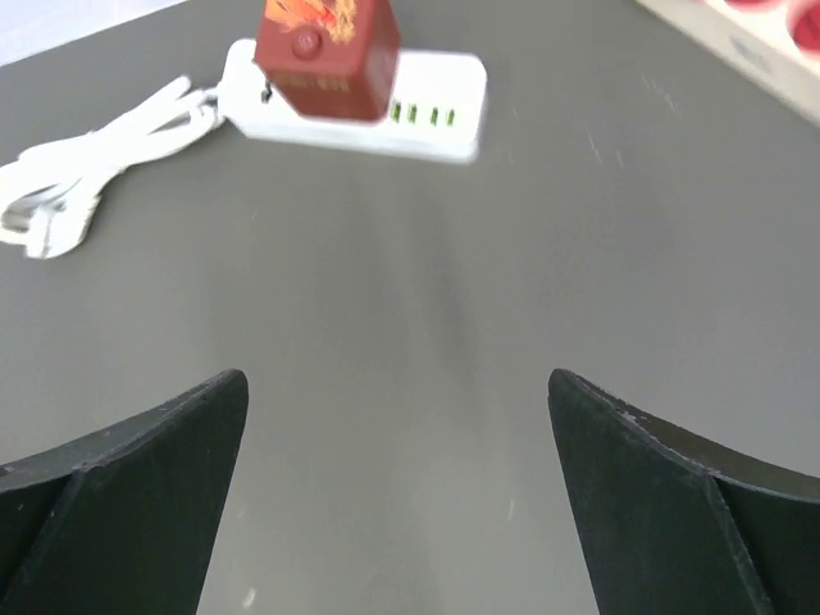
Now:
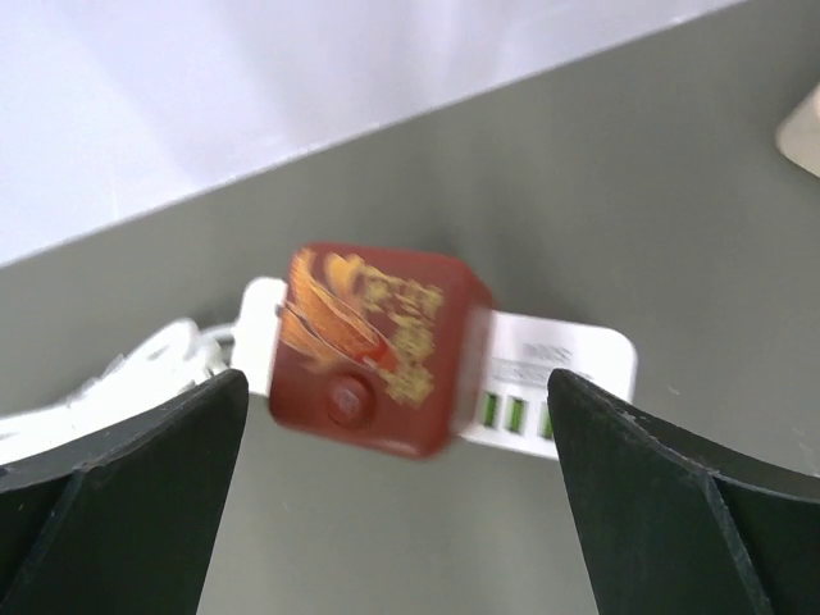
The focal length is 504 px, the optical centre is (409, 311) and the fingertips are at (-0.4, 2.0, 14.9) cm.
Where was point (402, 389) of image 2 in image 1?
[338, 35]
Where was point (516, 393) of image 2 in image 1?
[413, 103]
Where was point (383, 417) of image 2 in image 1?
[327, 51]
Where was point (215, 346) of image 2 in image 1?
[204, 107]
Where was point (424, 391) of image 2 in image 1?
[351, 35]
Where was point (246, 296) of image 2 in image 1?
[228, 56]
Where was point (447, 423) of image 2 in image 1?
[365, 64]
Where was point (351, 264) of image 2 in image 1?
out of view
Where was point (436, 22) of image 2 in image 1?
out of view
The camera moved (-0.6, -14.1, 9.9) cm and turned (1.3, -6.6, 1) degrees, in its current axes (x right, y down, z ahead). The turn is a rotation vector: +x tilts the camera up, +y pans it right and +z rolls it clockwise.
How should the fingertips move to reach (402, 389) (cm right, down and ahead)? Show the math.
Same point in image 1: (338, 35)
Lens distortion: small
Without the rotation = (338, 35) rotated by (-1.3, 6.6, -1) degrees = (392, 53)
Shift in y = 53 - 389 = -336 px
Pixels from centre = 53 - 311 = -258 px
Depth = (focal length · move down - pixels from centre · move ahead) / shift = (504 · (-14.1) - (-258) · 9.9) / (-336) = (-7106.4 - (-2554.2)) / (-336) = -4552.2 / (-336) = 13.5 cm
Right of the camera = (x - centre x) · depth / focal length = (402 - 409) · 13.5 / 504 = -0.2 cm
Down from the camera = (y - centre y) · depth / focal length = (389 - 311) · 13.5 / 504 = 2.1 cm
Offset = (right, down, depth) - fingertips = (-0.2, 2.1, 13.5) - (-0.4, 2.0, 14.9) = (0.2, 0.1, -1.4) cm
Between the fingers? yes
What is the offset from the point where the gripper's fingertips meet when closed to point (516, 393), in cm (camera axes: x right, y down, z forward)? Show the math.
Same point in image 1: (413, 103)
Lens distortion: small
Without the rotation = (413, 103) rotated by (-1.3, 6.6, -1) degrees = (468, 114)
Shift in y = 114 - 393 = -279 px
Pixels from centre = 114 - 311 = -197 px
Depth = (focal length · move down - pixels from centre · move ahead) / shift = (504 · (-14.1) - (-197) · 9.9) / (-279) = (-7106.4 - (-1950.3)) / (-279) = -5156.1 / (-279) = 18.5 cm
Right of the camera = (x - centre x) · depth / focal length = (516 - 409) · 18.5 / 504 = 3.9 cm
Down from the camera = (y - centre y) · depth / focal length = (393 - 311) · 18.5 / 504 = 3.0 cm
Offset = (right, down, depth) - fingertips = (3.9, 3.0, 18.5) - (-0.4, 2.0, 14.9) = (4.3, 1.0, 3.6) cm
Between the fingers? no
